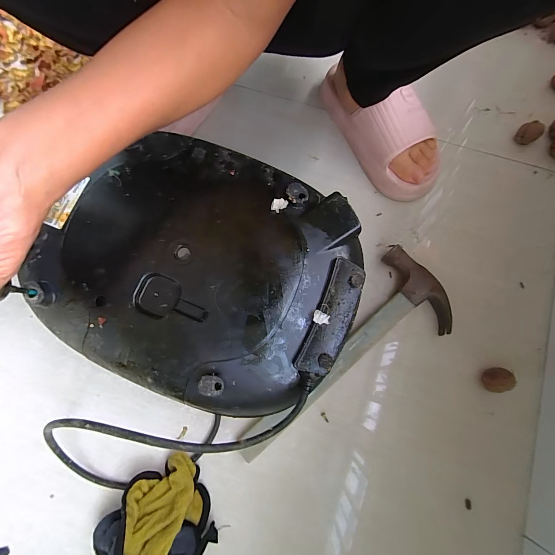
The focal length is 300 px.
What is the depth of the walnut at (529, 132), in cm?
48.2
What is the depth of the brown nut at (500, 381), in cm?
35.2
